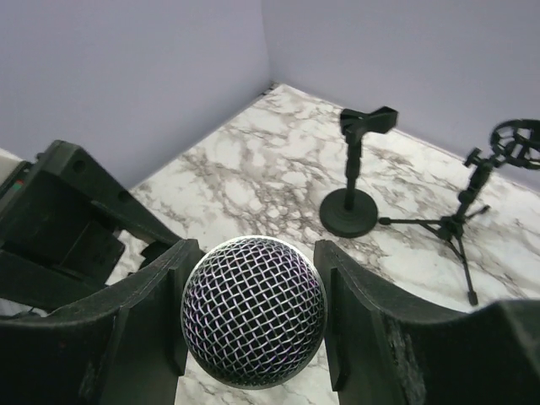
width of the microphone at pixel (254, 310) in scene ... 47 mm
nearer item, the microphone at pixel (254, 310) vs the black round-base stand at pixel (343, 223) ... the microphone
